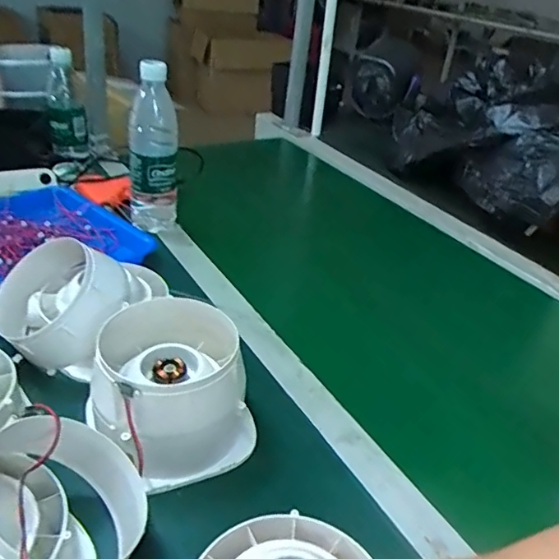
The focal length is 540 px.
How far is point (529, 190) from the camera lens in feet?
2.438

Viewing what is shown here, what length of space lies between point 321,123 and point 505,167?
511 mm

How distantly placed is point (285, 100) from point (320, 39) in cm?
14.5

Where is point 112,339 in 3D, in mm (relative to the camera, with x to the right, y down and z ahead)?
(-146, 53, 470)

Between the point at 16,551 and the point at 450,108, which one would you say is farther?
the point at 450,108

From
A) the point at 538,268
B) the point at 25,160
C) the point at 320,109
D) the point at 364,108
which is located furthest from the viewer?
the point at 364,108

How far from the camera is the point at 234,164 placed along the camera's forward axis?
1195 mm

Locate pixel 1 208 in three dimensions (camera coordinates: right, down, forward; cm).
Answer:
(-37.4, -9.6, 72.5)

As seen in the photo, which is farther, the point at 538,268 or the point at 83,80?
the point at 83,80

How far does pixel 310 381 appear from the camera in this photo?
0.554 m

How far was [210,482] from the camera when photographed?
44.8cm

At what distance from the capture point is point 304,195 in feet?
4.323

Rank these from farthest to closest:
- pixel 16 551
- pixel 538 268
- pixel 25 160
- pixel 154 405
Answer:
1. pixel 25 160
2. pixel 538 268
3. pixel 154 405
4. pixel 16 551

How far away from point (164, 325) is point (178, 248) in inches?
11.19

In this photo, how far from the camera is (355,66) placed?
1.270 meters

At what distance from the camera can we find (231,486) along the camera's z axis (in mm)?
457

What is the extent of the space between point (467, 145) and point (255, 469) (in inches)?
25.59

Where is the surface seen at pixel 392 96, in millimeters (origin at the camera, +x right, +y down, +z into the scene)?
(262, -424, 1250)

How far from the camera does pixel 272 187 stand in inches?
50.24

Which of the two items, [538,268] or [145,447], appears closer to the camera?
[145,447]

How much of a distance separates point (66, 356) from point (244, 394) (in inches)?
7.20

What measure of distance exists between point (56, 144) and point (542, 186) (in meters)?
0.768

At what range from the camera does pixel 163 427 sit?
16.17 inches
